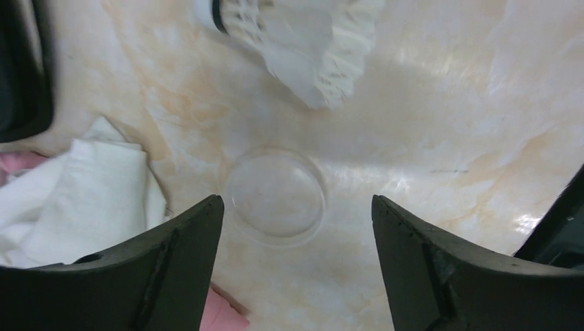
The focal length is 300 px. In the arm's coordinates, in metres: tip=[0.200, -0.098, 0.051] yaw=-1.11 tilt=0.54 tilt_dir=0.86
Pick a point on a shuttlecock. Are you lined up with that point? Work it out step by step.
Shuttlecock: pixel (310, 36)
Going straight down, the gripper lands at: (310, 175)
Error right in the picture ~ 0.009 m
Error up in the picture ~ 0.076 m
Picture right, in the arm's axes = (cos(yaw), sin(yaw)) = (cos(-1.11), sin(-1.11)) = (0.445, -0.896)
Picture up, in the arm's axes = (-sin(yaw), cos(yaw)) = (0.896, 0.445)
Move = error right * picture right + error up * picture up = 0.009 * (0.445, -0.896) + 0.076 * (0.896, 0.445) = (0.072, 0.026) m
Target = tip + move = (0.200, -0.098) + (0.072, 0.026) = (0.272, -0.072) m
Distance to move = sqrt(0.072**2 + 0.026**2) = 0.077 m
Lined up (within 0.02 m)? 0.077 >= 0.02, so no
